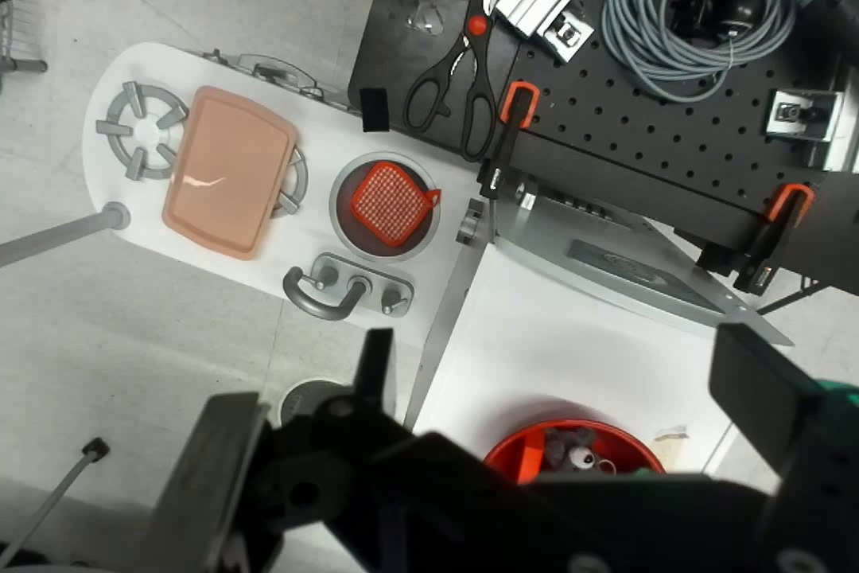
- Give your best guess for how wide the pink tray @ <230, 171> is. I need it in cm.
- 15.4 cm
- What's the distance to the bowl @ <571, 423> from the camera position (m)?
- 0.451 m
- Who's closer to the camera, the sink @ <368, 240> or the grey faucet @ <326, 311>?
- The grey faucet
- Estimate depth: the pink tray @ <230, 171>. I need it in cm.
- 84.1 cm
